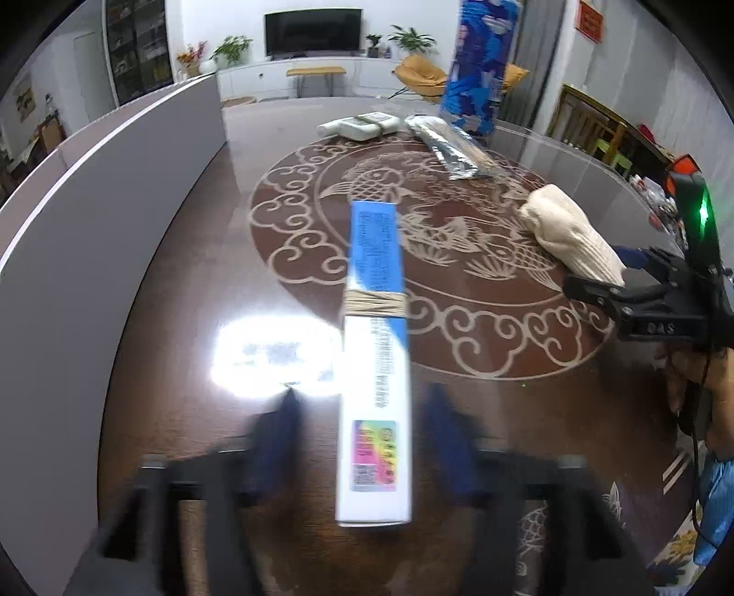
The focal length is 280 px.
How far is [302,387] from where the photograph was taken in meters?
0.13

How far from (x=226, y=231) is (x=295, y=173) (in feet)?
0.30

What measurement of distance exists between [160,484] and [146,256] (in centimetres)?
17.8

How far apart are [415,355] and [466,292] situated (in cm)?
5.8

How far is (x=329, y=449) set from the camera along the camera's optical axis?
11.7 cm

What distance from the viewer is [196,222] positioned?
0.20 m

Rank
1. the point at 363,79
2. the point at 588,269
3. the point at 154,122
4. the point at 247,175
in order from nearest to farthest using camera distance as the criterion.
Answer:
the point at 154,122
the point at 588,269
the point at 247,175
the point at 363,79

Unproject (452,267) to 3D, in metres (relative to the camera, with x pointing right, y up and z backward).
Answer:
(0.061, 0.034, -0.181)

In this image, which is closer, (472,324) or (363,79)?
(472,324)

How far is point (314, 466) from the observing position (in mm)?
113

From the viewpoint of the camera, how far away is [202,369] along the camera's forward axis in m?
0.13

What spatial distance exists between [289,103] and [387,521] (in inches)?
22.08

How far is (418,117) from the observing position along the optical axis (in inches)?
11.34

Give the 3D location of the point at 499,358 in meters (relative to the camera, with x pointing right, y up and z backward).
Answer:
(0.079, -0.023, -0.146)

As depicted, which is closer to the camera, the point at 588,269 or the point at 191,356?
the point at 191,356

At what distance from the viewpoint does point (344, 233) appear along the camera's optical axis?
7.53 inches

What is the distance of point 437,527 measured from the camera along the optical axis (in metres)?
0.10

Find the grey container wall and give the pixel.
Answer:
(92, 206)

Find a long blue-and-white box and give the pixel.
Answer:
(374, 367)
